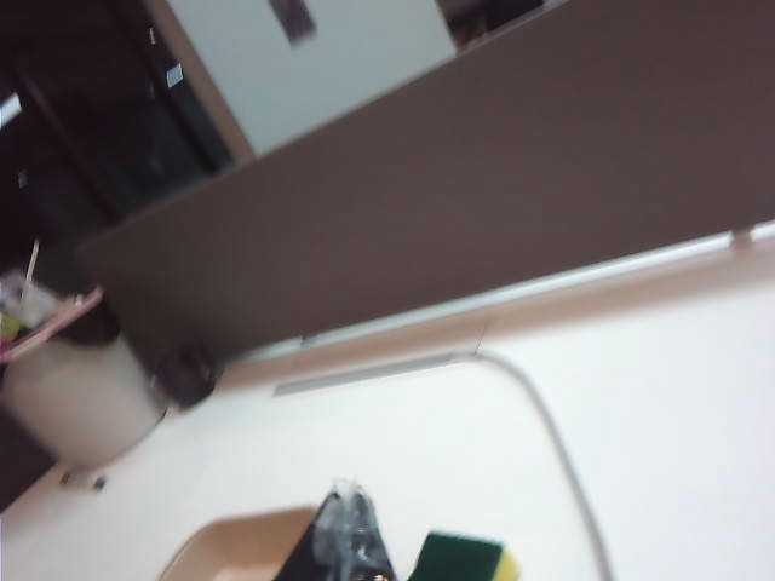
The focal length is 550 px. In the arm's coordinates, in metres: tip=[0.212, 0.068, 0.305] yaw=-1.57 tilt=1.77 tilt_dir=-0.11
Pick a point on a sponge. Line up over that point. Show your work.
Sponge: pixel (451, 557)
Spot straight below the gripper: below the image
Offset right in the image: about -0.078 m
Offset up in the image: about 0.239 m
Image right, in the arm's axes = (cos(yaw), sin(yaw)) = (cos(-1.57), sin(-1.57)) = (0.001, -1.000)
Image up, in the arm's axes = (-sin(yaw), cos(yaw)) = (1.000, 0.001)
Move = offset right * image right + offset up * image up = -0.078 * (0.001, -1.000) + 0.239 * (1.000, 0.001) = (0.239, 0.078) m
Target = tip + move = (0.212, 0.068) + (0.239, 0.078) = (0.451, 0.146) m
Distance to move = sqrt(0.239^2 + 0.078^2) = 0.251 m
Lined up to begin with (within 0.02 m)? 0.251 >= 0.02, so no
